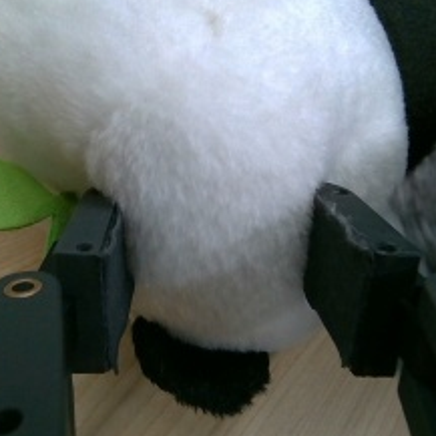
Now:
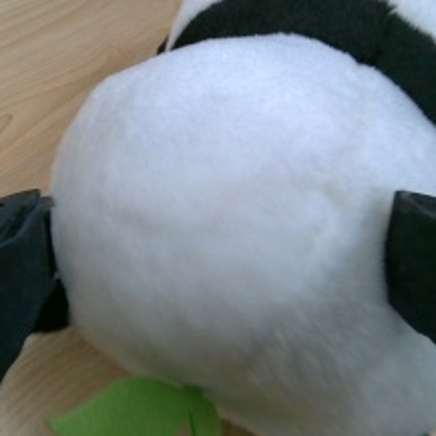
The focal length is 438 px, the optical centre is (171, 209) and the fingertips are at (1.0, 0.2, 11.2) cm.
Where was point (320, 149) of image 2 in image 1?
out of view
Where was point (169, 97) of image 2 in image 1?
out of view
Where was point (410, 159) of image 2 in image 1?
[326, 46]
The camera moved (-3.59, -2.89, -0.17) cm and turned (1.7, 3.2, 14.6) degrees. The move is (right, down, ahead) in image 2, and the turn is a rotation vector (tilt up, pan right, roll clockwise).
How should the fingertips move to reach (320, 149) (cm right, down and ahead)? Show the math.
Match in image 1: out of view, so can't triangulate
Depth ≈ 8.8 cm
Right of the camera = (x − centre x) × depth / focal length = (320 − 171) × 8.8 / 438 = 3.0 cm
Down from the camera = (y − centre y) × depth / focal length = (149 − 209) × 8.8 / 438 = -1.2 cm
From the fingertips = (right, down, depth) − fingertips = (3.0, -1.2, 8.8) − (1.0, 0.2, 11.2) = (2.0, -1.4, -2.4) cm
If I closed now, would that point be between the fingertips? no
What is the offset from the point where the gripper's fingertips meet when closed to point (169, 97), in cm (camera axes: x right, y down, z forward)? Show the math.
Match in image 1: out of view, so can't triangulate
Depth ≈ 9.6 cm
Right of the camera = (x − centre x) × depth / focal length = (169 − 171) × 9.6 / 438 = 0.0 cm
Down from the camera = (y − centre y) × depth / focal length = (97 − 209) × 9.6 / 438 = -2.5 cm
From the fingertips = (right, down, depth) − fingertips = (0.0, -2.5, 9.6) − (1.0, 0.2, 11.2) = (-1.0, -2.7, -1.6) cm
If I closed now, would that point be between the fingertips? no
